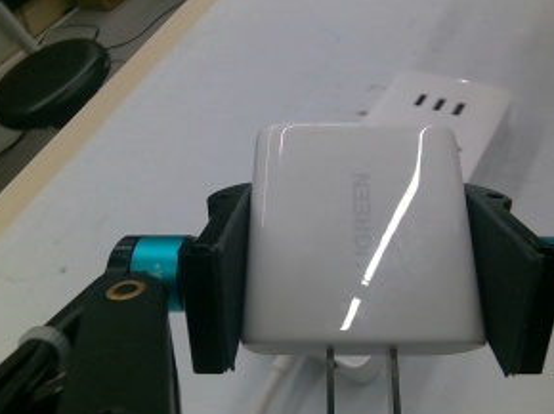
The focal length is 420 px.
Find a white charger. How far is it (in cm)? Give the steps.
Position in the image: (363, 283)
Opposite edges: (249, 278), (474, 278)
Span in the image = 474 - 249 = 225 px
Physical span ≈ 4.2 cm
Depth = focal length × physical span / span in the image = 420 × 4.2 / 225 = 7.8 cm
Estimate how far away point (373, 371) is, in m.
0.21
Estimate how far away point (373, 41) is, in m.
0.40
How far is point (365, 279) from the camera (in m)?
0.08
